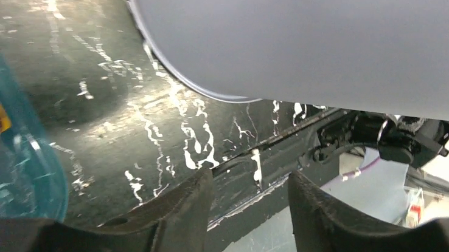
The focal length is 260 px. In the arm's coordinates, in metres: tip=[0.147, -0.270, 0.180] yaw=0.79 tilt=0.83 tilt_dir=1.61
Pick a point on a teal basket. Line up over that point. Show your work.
Teal basket: pixel (33, 179)
Going straight down, the gripper lands at: (156, 121)
Offset right in the picture ≈ -0.110 m
Offset up in the picture ≈ -0.036 m
Picture right, in the arm's axes = (cos(yaw), sin(yaw)) = (cos(0.79), sin(0.79)) = (0.704, 0.710)
Picture up, in the arm's axes = (-sin(yaw), cos(yaw)) = (-0.710, 0.704)
Move = offset right × picture right + offset up × picture up = -0.110 × (0.704, 0.710) + (-0.036) × (-0.710, 0.704) = (-0.052, -0.103) m
Target = tip + move = (0.147, -0.270) + (-0.052, -0.103) = (0.095, -0.373) m
Distance to move = √((-0.052)² + (-0.103)²) = 0.115 m
Lined up before the move (within 0.02 m)? 0.115 ≥ 0.02, so no
